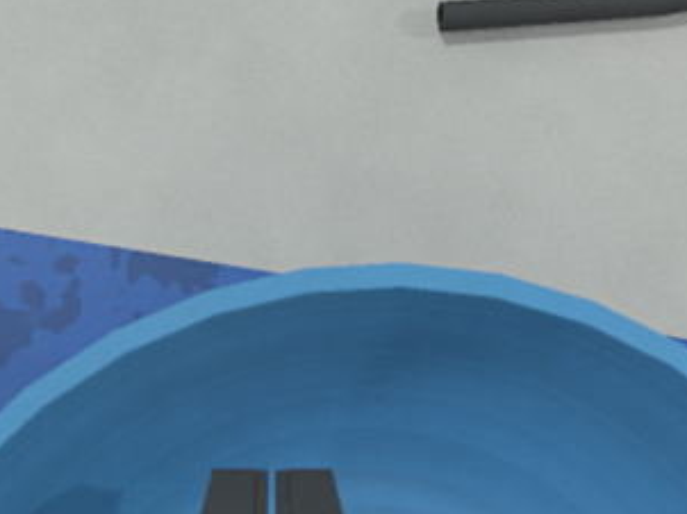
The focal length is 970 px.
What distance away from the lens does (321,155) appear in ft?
0.54

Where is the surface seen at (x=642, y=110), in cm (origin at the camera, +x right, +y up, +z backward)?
(5.2, 2.5, -17.3)

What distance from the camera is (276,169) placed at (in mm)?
165

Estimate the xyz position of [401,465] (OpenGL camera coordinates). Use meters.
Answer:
(0.009, -0.032, -0.148)

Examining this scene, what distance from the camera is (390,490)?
15.0 centimetres

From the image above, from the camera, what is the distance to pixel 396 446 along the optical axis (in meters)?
0.15

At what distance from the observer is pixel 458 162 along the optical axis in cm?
16.8

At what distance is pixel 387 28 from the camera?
6.74 inches

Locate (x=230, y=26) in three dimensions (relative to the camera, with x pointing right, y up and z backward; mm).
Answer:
(-19, 40, -168)

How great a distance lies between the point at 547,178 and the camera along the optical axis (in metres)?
0.17

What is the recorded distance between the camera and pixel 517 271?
166mm

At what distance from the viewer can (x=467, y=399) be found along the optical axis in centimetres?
13.9
